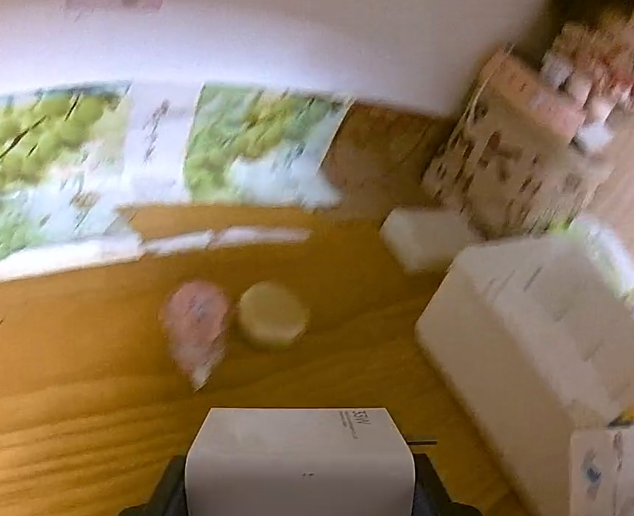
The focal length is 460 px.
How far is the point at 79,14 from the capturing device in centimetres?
26.4

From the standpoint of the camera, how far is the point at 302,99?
417 millimetres

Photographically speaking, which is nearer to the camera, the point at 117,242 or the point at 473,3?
the point at 117,242

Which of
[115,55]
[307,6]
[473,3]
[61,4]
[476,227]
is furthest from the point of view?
[476,227]

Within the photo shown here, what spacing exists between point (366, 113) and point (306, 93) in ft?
0.281

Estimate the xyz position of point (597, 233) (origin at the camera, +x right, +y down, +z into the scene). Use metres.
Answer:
(0.365, -0.049, 0.517)

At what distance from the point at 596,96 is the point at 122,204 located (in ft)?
1.699

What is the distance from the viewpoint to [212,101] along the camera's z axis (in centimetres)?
37.8

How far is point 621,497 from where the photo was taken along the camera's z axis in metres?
0.138

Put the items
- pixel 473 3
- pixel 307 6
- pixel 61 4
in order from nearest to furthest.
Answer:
pixel 61 4
pixel 307 6
pixel 473 3

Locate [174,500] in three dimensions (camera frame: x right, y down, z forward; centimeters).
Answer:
(-3.0, 5.0, 8.3)

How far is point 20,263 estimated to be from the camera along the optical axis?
0.293m

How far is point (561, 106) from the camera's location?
0.426 meters

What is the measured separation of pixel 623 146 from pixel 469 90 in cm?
23.0

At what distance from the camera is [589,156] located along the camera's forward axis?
48.7 cm

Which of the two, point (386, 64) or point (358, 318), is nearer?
point (358, 318)

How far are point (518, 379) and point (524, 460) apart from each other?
6.6 centimetres

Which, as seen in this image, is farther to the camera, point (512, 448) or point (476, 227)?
point (476, 227)

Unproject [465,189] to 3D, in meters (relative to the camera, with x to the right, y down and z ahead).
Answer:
(0.177, -0.087, 0.526)

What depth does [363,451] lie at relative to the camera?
0.094 metres

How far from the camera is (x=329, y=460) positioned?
91 mm

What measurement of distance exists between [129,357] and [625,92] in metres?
0.562

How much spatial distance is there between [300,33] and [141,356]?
295 millimetres
